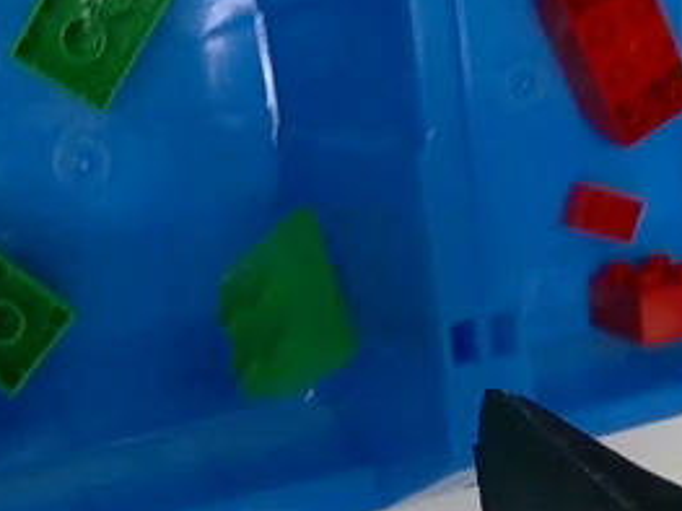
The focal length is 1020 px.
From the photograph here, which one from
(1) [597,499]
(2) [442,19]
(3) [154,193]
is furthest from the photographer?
(3) [154,193]

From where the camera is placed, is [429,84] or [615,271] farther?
[615,271]

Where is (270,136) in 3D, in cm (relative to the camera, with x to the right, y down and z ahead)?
(-2.3, -3.8, 32.7)

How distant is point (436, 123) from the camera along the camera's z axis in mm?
231

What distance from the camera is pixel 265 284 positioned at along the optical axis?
30.3cm

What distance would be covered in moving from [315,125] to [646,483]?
0.655 feet

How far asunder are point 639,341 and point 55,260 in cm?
19.6

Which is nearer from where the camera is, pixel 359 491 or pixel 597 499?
pixel 597 499

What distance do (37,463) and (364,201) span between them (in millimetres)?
140

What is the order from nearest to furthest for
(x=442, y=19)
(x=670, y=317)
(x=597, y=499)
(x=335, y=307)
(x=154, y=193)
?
(x=597, y=499)
(x=442, y=19)
(x=335, y=307)
(x=154, y=193)
(x=670, y=317)

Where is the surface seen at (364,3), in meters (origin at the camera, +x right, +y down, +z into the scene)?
(0.005, -0.060, 0.246)

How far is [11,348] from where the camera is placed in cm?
29.3

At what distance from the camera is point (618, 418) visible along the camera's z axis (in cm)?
33.0

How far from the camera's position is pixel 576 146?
0.367 meters

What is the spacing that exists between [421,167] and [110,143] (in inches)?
4.70

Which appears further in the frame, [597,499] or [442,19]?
[442,19]

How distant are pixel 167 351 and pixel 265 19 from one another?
0.360ft

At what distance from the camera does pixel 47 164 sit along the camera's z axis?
0.306 meters

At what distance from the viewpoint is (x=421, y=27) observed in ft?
0.740

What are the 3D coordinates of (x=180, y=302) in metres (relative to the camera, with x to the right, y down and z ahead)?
(-0.052, 0.015, 0.327)

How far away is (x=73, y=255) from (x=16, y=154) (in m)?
0.036

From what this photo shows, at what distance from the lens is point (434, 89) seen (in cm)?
22.9

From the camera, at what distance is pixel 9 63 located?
29.7cm
